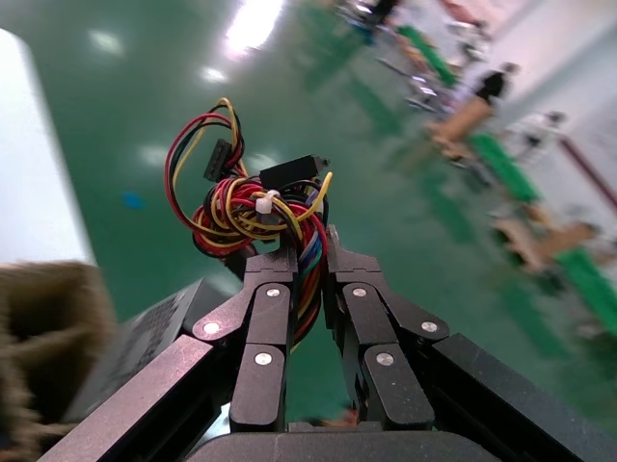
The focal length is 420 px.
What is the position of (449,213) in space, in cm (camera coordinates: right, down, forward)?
(151.2, -19.0, 463.5)

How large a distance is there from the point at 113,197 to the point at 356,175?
7.223ft

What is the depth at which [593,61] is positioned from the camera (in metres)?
5.728

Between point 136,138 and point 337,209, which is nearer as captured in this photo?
point 136,138

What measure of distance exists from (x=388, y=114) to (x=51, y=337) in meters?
5.120

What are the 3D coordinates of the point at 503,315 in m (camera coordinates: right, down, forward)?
(1.771, 0.771, 3.932)

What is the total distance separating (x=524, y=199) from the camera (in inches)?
240.81

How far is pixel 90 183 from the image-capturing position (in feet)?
5.523

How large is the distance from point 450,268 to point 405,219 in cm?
59.8

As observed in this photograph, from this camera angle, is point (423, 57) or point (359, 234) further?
point (423, 57)

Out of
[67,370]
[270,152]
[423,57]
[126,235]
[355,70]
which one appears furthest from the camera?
[423,57]

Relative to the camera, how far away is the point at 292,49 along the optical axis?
4.168 meters

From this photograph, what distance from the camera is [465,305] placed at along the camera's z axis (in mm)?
3553

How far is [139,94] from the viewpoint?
2.209 meters

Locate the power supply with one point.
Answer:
[148, 342]

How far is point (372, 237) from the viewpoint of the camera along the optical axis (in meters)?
3.117

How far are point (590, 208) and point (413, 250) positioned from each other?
3.783m

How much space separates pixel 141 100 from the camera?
2191 millimetres
